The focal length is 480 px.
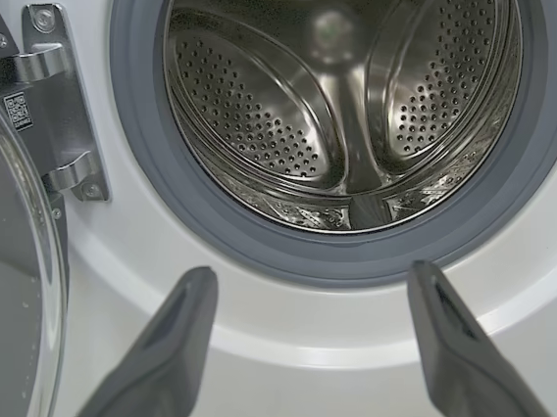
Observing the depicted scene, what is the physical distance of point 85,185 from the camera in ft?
1.176

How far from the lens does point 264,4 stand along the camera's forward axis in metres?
0.584

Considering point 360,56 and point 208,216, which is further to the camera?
point 360,56

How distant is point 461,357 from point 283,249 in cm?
32.3

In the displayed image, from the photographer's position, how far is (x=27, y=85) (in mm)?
291

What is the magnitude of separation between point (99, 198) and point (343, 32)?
0.384m

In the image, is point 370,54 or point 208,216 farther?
point 370,54

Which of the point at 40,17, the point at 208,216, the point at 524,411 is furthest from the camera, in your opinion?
the point at 208,216

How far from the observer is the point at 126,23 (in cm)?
30.6

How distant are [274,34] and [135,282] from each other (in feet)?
1.191

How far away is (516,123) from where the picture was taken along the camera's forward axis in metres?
0.346

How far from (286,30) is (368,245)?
0.327 m

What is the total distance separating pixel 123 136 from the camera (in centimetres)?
34.7

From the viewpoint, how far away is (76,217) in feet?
1.231

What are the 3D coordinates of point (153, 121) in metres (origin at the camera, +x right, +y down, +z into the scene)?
(-0.085, -0.059, 0.339)

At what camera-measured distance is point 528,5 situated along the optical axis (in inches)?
11.91

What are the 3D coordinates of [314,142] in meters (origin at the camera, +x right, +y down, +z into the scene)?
(0.051, -0.093, 0.680)

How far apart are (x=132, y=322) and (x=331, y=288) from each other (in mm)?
163

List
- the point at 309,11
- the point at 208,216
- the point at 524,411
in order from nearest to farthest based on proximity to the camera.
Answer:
the point at 524,411, the point at 208,216, the point at 309,11

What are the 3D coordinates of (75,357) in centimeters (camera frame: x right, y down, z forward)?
(-16.9, 12.6, 42.3)

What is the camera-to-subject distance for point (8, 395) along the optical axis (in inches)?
9.33

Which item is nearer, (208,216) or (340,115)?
(208,216)

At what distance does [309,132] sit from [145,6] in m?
0.396
